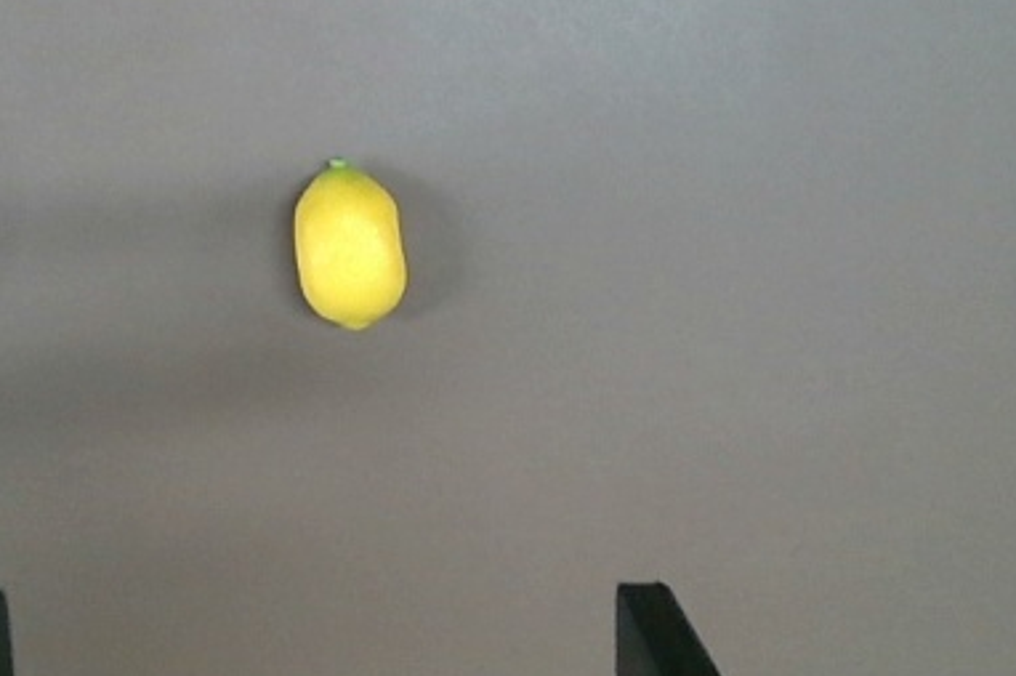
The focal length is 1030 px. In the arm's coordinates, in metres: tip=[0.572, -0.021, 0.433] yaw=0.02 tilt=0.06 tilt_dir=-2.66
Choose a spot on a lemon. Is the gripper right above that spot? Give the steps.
Lemon: pixel (352, 259)
Going straight down, the gripper lands at: (394, 233)
Offset right in the image: about -0.022 m
Offset up in the image: about -0.013 m
Image right, in the arm's axes = (cos(yaw), sin(yaw)) = (cos(0.02), sin(0.02)) = (1.000, 0.020)
Image up, in the arm's axes = (-sin(yaw), cos(yaw)) = (-0.020, 1.000)
Move = offset right * image right + offset up * image up = -0.022 * (1.000, 0.020) + (-0.013) * (-0.020, 1.000) = (-0.022, -0.013) m
Target = tip + move = (0.572, -0.021) + (-0.022, -0.013) = (0.550, -0.034) m
Length of the move = sqrt((-0.022)^2 + (-0.013)^2) = 0.026 m
Lined up (within 0.02 m)? 0.026 >= 0.02, so no
